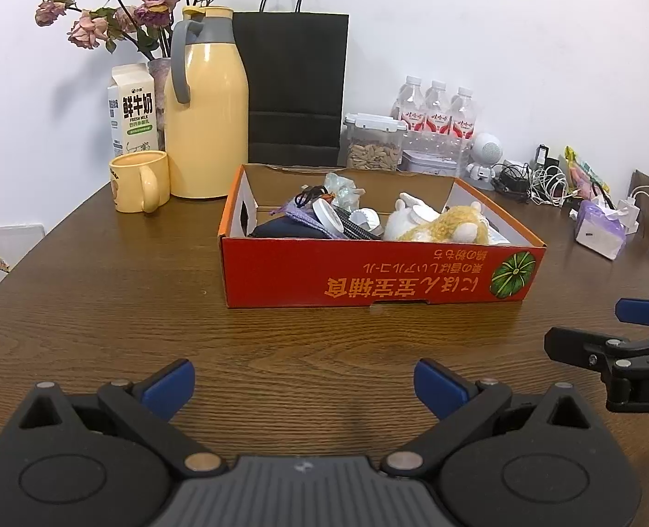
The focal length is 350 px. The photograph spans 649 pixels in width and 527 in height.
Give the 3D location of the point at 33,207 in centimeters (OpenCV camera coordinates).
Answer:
(-82.4, -17.1, 71.4)

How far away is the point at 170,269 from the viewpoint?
34.3 cm

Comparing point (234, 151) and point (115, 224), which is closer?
point (115, 224)

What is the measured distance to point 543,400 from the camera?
0.075 m

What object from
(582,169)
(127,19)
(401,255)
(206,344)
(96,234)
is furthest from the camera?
(582,169)

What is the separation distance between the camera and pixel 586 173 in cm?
75.2

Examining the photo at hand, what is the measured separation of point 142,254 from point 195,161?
0.190 m

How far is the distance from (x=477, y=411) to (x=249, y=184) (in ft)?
1.435

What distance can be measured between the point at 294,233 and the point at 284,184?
7.46 inches

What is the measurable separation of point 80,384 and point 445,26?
0.880 m

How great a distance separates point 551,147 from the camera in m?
0.771

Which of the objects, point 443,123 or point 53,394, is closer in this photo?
point 53,394

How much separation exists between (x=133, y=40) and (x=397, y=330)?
647 millimetres

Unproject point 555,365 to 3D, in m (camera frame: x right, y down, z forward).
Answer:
(0.221, 0.093, 0.263)

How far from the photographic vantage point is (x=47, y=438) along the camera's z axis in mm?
49

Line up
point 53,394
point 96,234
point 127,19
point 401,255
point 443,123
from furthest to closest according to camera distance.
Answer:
point 443,123, point 127,19, point 96,234, point 401,255, point 53,394

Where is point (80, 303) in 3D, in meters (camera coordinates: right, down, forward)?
(-0.240, 0.037, 0.277)

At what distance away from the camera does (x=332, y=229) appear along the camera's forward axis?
1.056 ft

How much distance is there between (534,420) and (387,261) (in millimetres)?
225

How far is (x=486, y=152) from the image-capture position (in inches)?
27.84

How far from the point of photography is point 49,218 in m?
0.740

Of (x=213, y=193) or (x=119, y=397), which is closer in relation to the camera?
(x=119, y=397)

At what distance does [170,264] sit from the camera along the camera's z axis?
13.77 inches
